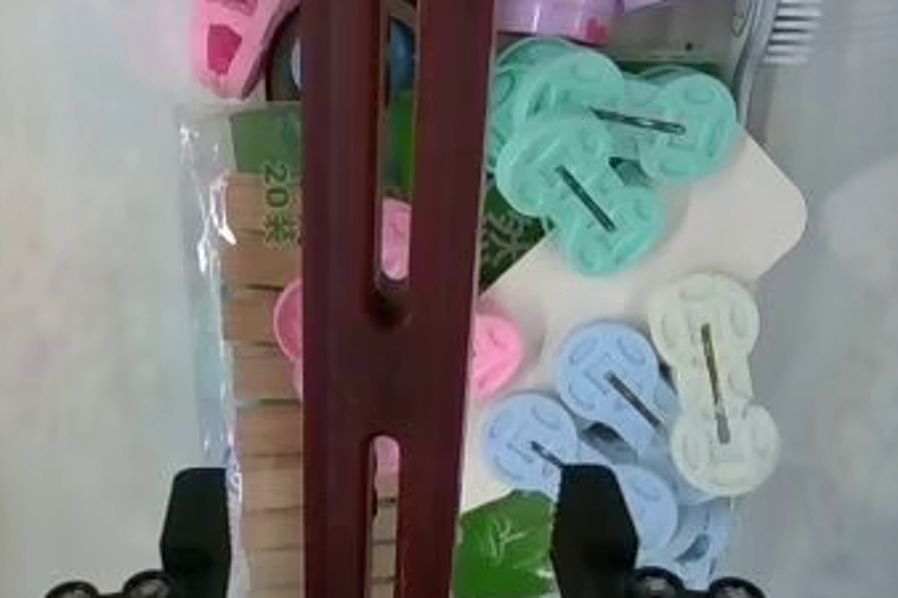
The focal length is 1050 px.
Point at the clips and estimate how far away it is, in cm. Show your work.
Pixel: (607, 158)
Opposite edges: (580, 269), (626, 69)
Size in the image = √((626 - 580)² + (269 - 69)²) = 205 px
Physical size ≈ 4.5 cm
Distance = focal length × physical size / size in the image = 1050 × 4.5 / 205 = 23.0 cm
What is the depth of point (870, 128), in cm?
24.9
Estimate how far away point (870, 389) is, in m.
0.276
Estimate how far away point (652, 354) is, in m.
0.253
